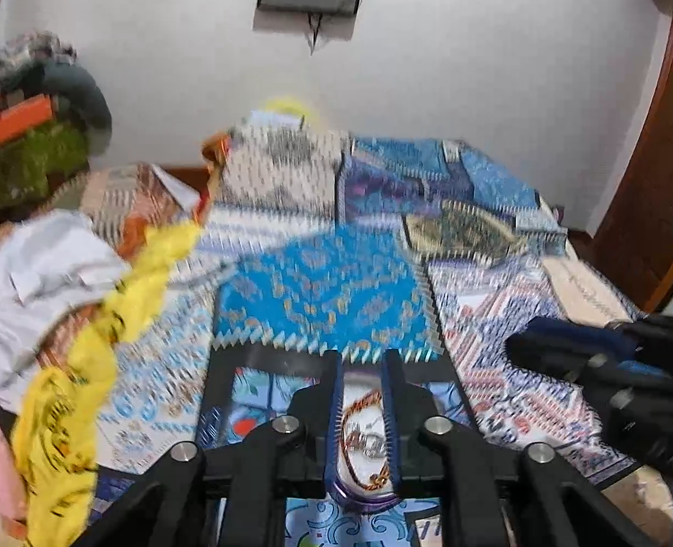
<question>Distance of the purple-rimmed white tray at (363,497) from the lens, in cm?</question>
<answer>Roughly 16.9 cm from the viewpoint.</answer>
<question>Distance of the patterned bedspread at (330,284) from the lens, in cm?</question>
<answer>Roughly 35.5 cm from the viewpoint.</answer>
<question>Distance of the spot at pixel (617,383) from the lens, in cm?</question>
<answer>Roughly 8.3 cm from the viewpoint.</answer>
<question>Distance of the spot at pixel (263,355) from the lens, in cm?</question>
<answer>Roughly 26.8 cm from the viewpoint.</answer>
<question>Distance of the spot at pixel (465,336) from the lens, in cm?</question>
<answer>Roughly 31.6 cm from the viewpoint.</answer>
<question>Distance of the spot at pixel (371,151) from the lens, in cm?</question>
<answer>Roughly 74.7 cm from the viewpoint.</answer>
